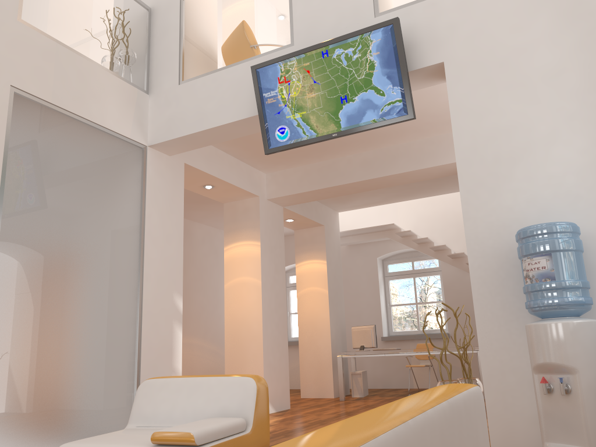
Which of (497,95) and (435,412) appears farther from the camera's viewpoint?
(497,95)

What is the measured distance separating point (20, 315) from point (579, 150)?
4283 millimetres

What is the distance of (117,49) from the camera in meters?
5.38

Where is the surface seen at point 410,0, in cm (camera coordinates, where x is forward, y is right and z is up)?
(441, 96, 191)

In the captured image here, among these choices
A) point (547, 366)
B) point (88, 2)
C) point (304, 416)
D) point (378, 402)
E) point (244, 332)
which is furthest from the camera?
point (378, 402)

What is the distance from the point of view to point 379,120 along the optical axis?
13.8 ft

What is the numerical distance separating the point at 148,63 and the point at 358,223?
6449 millimetres

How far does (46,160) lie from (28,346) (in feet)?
5.07

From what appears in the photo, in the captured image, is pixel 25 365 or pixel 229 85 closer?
pixel 25 365

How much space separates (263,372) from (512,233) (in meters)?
4.26

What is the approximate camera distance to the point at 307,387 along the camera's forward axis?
8.94 metres

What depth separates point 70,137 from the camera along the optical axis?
467cm

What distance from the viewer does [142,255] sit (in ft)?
17.2

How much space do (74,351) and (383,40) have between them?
3648 mm

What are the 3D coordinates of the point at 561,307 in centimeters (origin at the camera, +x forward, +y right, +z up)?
(302, 155, -49)

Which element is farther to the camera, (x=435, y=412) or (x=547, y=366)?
(x=547, y=366)

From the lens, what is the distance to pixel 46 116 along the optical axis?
4.48m

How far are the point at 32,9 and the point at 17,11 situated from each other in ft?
0.64

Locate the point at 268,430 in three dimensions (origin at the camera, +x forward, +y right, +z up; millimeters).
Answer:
(3168, -184, -1270)

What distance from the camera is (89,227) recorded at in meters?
4.72

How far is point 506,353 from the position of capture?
351 centimetres

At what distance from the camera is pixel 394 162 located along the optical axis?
6.80 metres

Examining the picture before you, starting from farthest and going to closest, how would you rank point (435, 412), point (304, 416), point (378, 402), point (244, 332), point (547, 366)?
1. point (378, 402)
2. point (244, 332)
3. point (304, 416)
4. point (547, 366)
5. point (435, 412)
